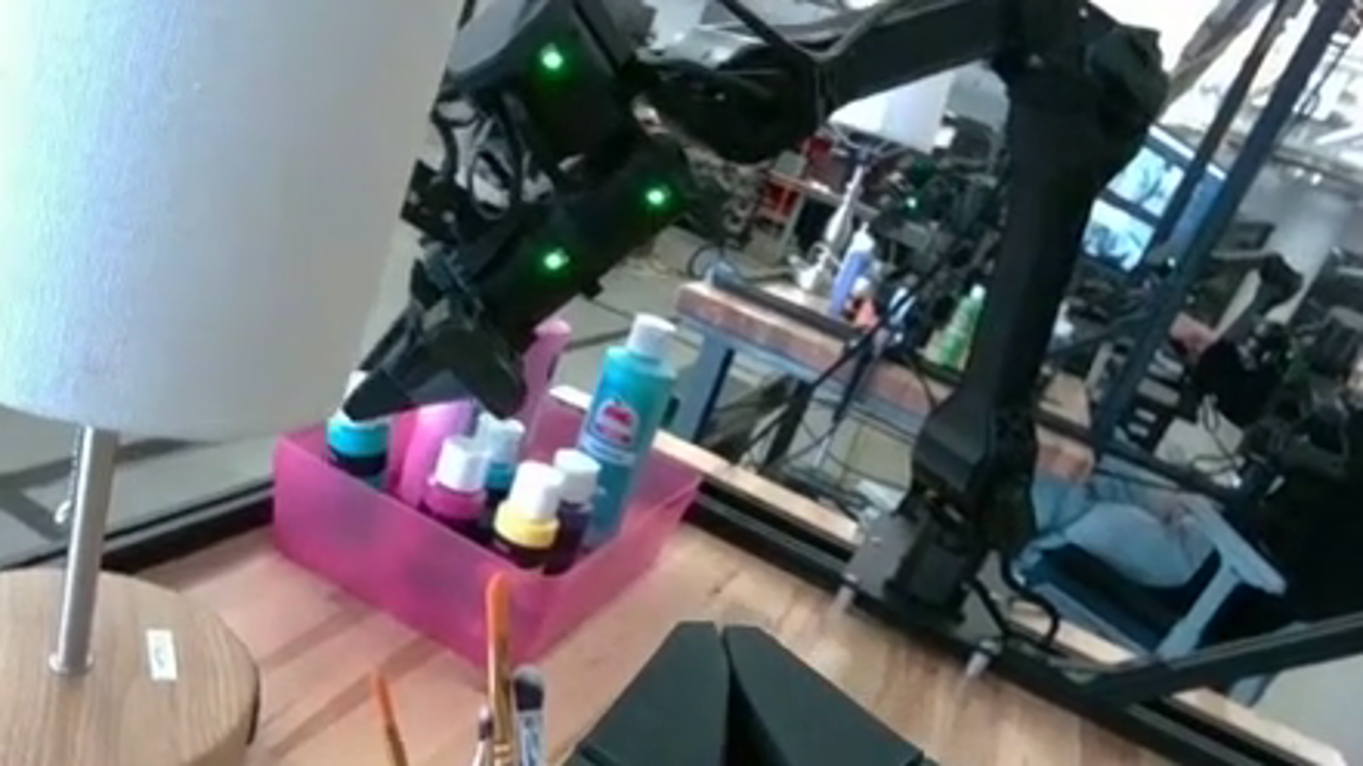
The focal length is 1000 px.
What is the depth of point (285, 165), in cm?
26.9
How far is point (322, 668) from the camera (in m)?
0.492
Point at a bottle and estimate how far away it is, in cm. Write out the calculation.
Pixel: (638, 378)
Endpoints: (587, 538), (655, 320)
Size in pixels = sqrt((655 - 587)**2 + (538 - 320)**2) = 228 px
Actual size ~ 15.3 cm
Distance = focal length * actual size / size in pixels = 1000 * 15.3 / 228 = 67.1 cm
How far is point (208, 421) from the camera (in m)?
0.289
